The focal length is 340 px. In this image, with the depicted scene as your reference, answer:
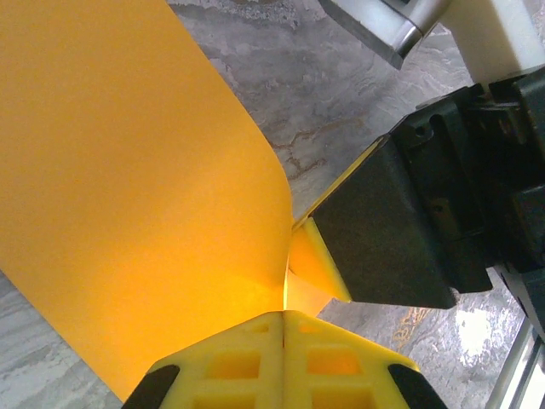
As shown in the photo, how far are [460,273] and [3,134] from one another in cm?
15.9

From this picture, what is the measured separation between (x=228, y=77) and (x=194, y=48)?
19 mm

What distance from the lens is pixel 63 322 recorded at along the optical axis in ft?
0.37

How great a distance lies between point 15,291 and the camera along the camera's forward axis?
4.23 inches

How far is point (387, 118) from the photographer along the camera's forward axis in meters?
0.20

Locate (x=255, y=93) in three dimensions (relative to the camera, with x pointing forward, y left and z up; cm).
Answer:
(16.0, 1.0, 5.3)

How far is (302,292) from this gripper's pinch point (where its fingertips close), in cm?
6.5

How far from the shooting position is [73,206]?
11.7 centimetres

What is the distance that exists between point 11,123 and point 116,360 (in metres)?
0.09

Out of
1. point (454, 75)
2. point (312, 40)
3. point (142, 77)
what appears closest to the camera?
point (142, 77)

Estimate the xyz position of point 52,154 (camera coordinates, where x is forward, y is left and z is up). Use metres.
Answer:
(0.116, 0.079, 0.018)

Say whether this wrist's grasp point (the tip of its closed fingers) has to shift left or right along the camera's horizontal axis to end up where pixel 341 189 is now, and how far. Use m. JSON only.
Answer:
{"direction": "right", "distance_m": 0.020}

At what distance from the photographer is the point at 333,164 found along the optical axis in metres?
0.18

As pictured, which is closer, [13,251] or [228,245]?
[13,251]

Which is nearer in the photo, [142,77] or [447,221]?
[447,221]

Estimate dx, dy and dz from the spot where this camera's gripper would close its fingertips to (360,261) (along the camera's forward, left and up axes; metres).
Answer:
(0.023, -0.028, 0.016)

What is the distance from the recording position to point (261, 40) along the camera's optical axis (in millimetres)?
166

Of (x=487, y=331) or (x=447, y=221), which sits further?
(x=487, y=331)

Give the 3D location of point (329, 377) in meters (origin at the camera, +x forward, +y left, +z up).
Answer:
(0.059, -0.009, -0.031)

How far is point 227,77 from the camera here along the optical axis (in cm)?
15.4

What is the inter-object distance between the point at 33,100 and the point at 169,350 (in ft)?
0.34

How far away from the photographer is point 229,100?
15.1 cm

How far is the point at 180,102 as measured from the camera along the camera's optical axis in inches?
5.52

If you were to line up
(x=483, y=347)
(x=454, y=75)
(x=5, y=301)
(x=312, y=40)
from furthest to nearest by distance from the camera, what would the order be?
1. (x=454, y=75)
2. (x=483, y=347)
3. (x=312, y=40)
4. (x=5, y=301)

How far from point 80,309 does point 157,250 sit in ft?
0.10

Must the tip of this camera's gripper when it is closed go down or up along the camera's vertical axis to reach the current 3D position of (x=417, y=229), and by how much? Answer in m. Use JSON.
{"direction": "up", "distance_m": 0.027}
